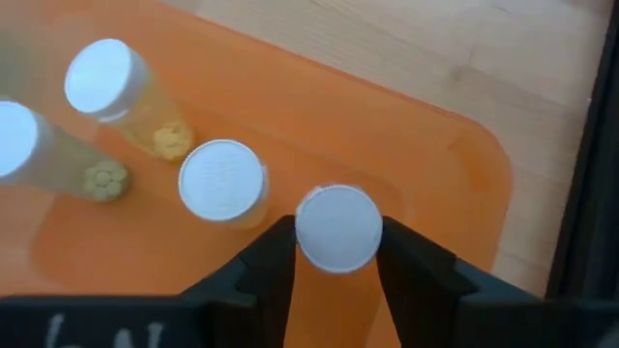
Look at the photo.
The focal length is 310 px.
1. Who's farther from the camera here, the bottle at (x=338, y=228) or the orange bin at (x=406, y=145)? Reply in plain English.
The orange bin is the more distant one.
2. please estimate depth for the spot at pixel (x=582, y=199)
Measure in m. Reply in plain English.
0.158 meters or so.
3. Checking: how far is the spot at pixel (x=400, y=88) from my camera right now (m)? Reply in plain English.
Roughly 0.172 meters from the viewpoint.
